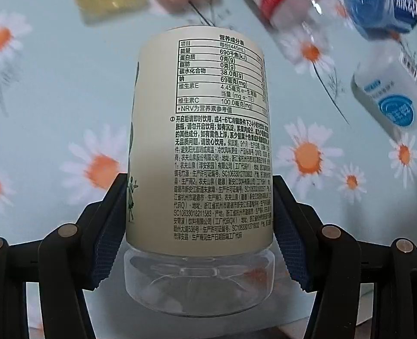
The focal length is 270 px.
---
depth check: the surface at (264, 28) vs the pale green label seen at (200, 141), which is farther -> the surface at (264, 28)
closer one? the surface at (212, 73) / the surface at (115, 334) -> the surface at (212, 73)
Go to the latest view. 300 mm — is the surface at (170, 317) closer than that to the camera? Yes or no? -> yes
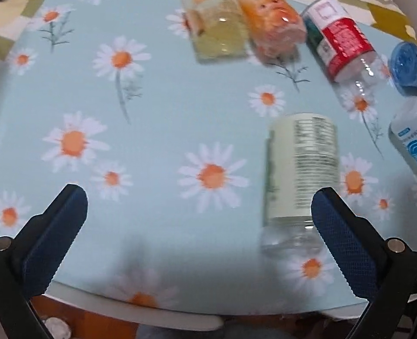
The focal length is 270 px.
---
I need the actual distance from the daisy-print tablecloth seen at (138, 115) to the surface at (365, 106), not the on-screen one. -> 269 mm
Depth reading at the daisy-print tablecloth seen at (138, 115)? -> 244 mm
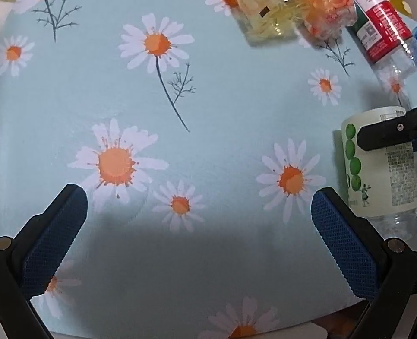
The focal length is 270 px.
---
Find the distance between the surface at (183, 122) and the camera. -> 192 mm
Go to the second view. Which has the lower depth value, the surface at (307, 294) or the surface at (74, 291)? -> the surface at (74, 291)
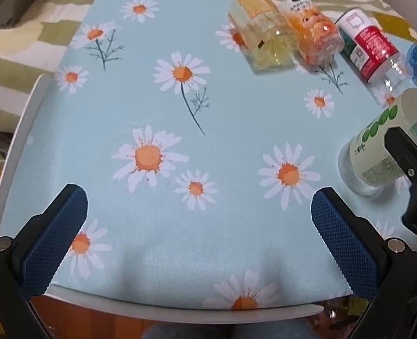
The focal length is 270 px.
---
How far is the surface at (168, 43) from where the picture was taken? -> 288 mm
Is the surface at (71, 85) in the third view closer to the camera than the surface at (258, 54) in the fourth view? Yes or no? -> yes
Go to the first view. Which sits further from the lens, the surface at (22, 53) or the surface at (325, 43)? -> the surface at (325, 43)
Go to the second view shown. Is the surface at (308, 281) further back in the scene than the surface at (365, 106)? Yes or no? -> no
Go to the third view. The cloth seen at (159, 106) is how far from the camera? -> 189 mm
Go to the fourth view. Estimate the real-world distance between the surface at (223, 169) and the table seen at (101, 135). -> 120 mm
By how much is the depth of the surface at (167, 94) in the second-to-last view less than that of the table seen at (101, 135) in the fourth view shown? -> 48 mm
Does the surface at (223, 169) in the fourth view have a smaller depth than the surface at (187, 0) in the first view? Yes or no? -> no
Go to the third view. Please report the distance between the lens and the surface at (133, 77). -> 187 mm
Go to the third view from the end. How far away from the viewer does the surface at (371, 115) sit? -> 285 mm
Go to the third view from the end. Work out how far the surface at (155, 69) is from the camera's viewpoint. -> 258 mm
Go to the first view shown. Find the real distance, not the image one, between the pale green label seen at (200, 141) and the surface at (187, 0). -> 177 mm
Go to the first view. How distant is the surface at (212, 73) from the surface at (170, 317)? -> 163 mm
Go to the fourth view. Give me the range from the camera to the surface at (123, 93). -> 259 mm
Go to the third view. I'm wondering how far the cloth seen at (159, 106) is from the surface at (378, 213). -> 189 mm
